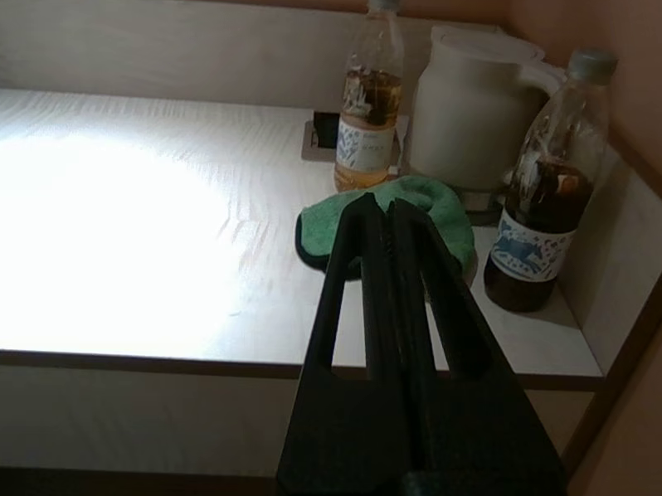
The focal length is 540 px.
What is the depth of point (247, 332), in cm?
45.0
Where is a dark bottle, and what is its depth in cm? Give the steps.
Pixel: (556, 171)
Edges: (501, 306), (604, 52)
Apparent size = √((604 - 501)² + (306 - 52)²) = 274 px
Physical size ≈ 23.2 cm
Depth = focal length · physical size / apparent size = 540 · 23.2 / 274 = 45.7 cm
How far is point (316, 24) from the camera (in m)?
0.754
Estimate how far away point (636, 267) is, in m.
0.405
